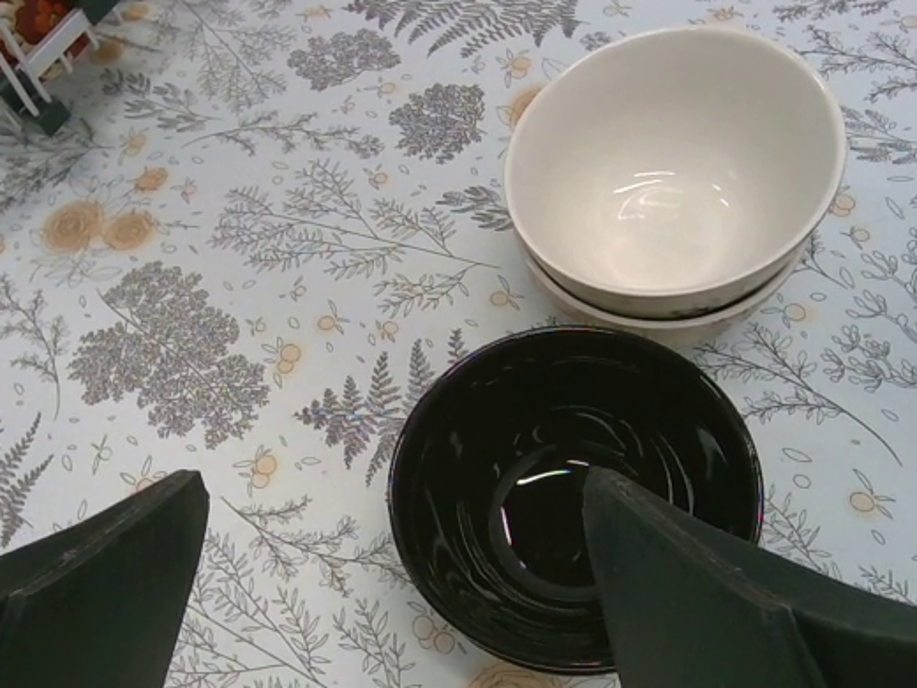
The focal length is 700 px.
The camera sees the glossy black ceramic bowl at pixel (501,443) at a depth of 25.8 cm.
A gripper closing on the cream bowl at pixel (674,164) needs an opening of about 11.7 cm.
The Euclidean distance from the cream bowl at pixel (674,164) to the glossy black ceramic bowl at pixel (501,443) measures 14.6 cm.
Relative to the camera, the cream bowl at pixel (674,164) sits at a depth of 29.4 cm.
